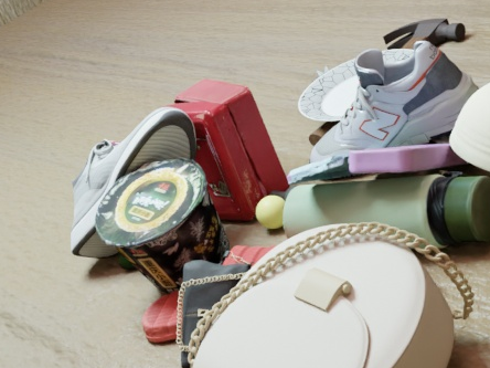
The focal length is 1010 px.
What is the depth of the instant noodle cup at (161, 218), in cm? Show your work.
Opposite edges: (111, 186), (178, 289)
Real span across the view ~ 14.1 cm
Span in pixels = sqrt((178 - 111)**2 + (289 - 186)**2) = 123 px
Depth = focal length * real span / span in pixels = 1010 * 14.1 / 123 = 115.8 cm
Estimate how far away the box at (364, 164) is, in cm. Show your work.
Opposite edges: (286, 177), (463, 159)
Real span across the view ~ 19.4 cm
Span in pixels = sqrt((463 - 286)**2 + (177 - 159)**2) = 178 px
Depth = focal length * real span / span in pixels = 1010 * 19.4 / 178 = 110.1 cm
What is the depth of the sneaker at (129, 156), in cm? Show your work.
Opposite edges: (185, 112), (71, 251)
Real span across the view ~ 22.6 cm
Span in pixels = sqrt((185 - 71)**2 + (251 - 112)**2) = 180 px
Depth = focal length * real span / span in pixels = 1010 * 22.6 / 180 = 126.8 cm
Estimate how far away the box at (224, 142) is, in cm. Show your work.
Opposite edges: (197, 82), (253, 219)
Real span across the view ~ 18.7 cm
Span in pixels = sqrt((253 - 197)**2 + (219 - 82)**2) = 148 px
Depth = focal length * real span / span in pixels = 1010 * 18.7 / 148 = 127.6 cm
